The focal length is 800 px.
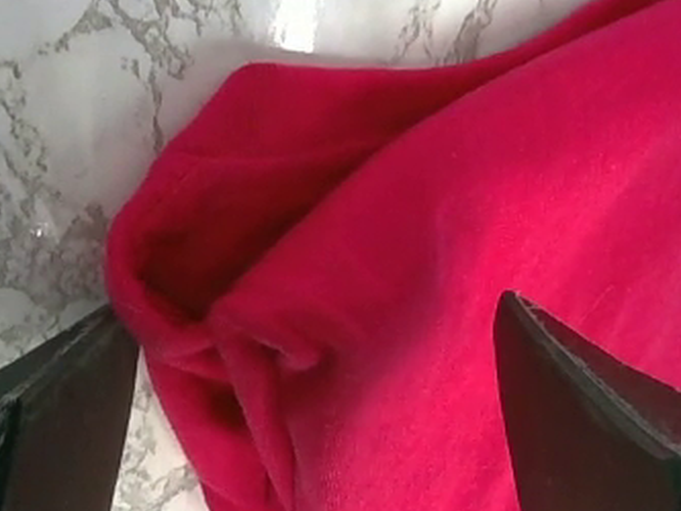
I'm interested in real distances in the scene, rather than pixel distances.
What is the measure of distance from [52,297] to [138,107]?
0.122 ft

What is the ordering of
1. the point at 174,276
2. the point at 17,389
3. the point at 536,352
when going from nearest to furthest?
1. the point at 17,389
2. the point at 536,352
3. the point at 174,276

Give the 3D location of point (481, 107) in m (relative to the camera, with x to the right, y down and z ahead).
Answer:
(0.028, -0.029, 0.158)

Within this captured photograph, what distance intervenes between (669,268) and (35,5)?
180 millimetres

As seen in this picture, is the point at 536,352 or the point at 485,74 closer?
the point at 536,352

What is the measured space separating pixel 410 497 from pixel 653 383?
0.287 feet

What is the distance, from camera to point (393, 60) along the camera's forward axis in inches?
6.48

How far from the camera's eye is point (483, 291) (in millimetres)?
165

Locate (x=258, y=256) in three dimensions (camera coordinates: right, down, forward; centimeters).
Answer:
(-1.5, 0.0, 14.7)

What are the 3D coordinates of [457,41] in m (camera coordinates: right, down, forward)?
(0.025, -0.047, 0.173)

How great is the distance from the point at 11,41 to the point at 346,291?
0.216ft

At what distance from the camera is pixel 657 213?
0.208m

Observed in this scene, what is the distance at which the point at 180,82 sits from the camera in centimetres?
13.7

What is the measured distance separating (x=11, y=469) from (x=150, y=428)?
0.081 m

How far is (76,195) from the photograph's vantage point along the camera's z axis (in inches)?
5.30

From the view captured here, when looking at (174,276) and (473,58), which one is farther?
(473,58)

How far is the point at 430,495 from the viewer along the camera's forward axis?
0.183 meters

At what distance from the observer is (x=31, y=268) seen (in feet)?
0.445

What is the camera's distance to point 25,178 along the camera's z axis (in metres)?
0.128

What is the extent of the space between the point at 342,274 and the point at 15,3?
67 millimetres

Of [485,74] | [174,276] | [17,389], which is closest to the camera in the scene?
[17,389]

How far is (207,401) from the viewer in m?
0.158
